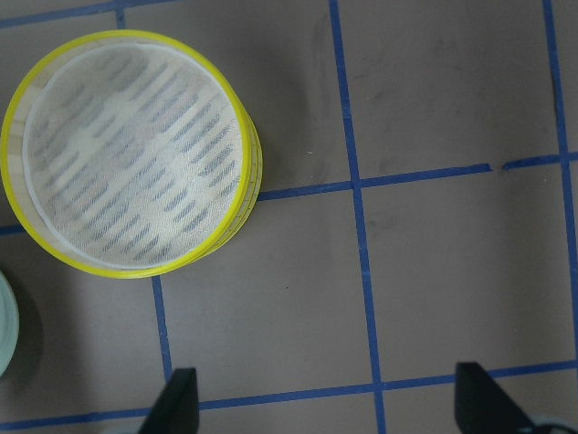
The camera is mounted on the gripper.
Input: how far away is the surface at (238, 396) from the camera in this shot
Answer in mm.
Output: 503 millimeters
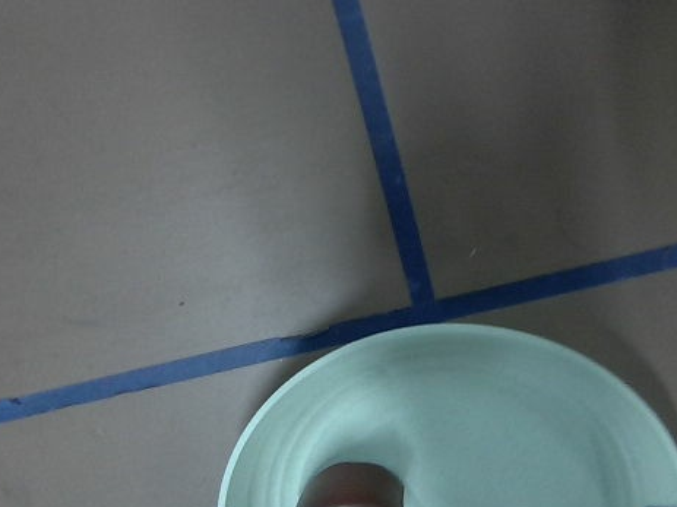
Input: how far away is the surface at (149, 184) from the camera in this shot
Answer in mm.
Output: 282 millimeters
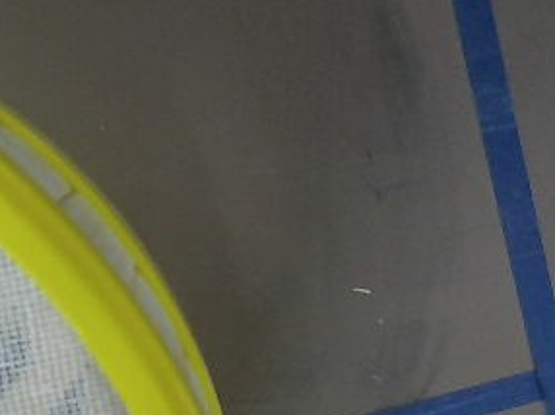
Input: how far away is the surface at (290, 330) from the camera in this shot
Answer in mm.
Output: 261 millimeters
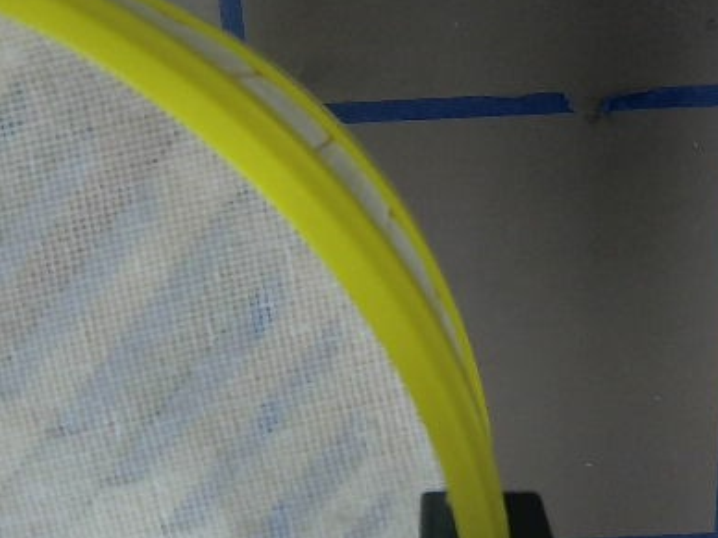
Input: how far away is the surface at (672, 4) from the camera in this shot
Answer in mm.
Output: 375 millimeters
